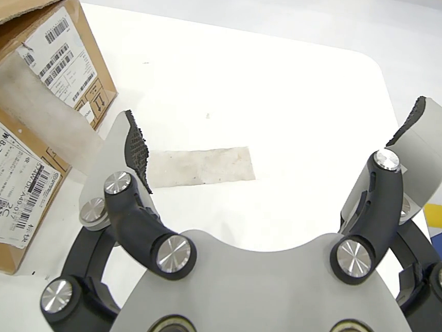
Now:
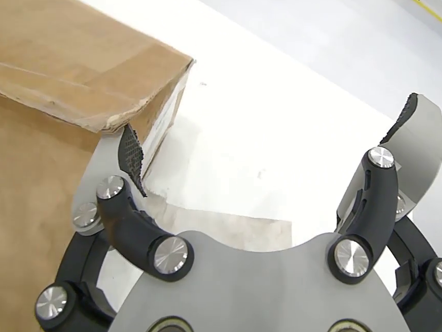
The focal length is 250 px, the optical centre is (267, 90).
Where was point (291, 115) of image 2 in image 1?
[235, 67]
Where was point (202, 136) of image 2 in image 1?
[145, 99]
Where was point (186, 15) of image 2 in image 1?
[125, 23]
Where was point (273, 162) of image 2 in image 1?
[221, 104]
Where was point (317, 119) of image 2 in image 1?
[264, 64]
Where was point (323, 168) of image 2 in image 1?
[277, 99]
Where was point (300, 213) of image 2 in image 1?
[258, 138]
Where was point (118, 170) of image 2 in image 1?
on the gripper
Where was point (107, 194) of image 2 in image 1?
on the gripper
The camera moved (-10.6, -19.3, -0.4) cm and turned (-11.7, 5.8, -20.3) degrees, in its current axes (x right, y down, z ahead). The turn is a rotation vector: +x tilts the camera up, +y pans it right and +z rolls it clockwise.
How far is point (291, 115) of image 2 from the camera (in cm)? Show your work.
Same point in image 1: (235, 67)
Lens distortion: small
Corrected for the turn = (235, 67) rotated by (11.7, -5.8, 20.3) degrees = (227, -1)
Disparity in y = -1 - 115 = -116 px
Pixels from centre = -1 - 90 = -91 px
Depth = (focal length · move down - pixels from centre · move ahead) / disparity = (250 · (-19.3) - (-91) · (-0.4)) / (-116) = (-4825 - 36.4) / (-116) = -4861.4 / (-116) = 41.9 cm
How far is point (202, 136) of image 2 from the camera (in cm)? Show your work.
Same point in image 1: (145, 99)
Lens distortion: small
Corrected for the turn = (145, 99) rotated by (11.7, -5.8, 20.3) degrees = (122, -4)
Disparity in y = -4 - 136 = -140 px
Pixels from centre = -4 - 90 = -94 px
Depth = (focal length · move down - pixels from centre · move ahead) / disparity = (250 · (-19.3) - (-94) · (-0.4)) / (-140) = (-4825 - 37.6) / (-140) = -4862.6 / (-140) = 34.7 cm
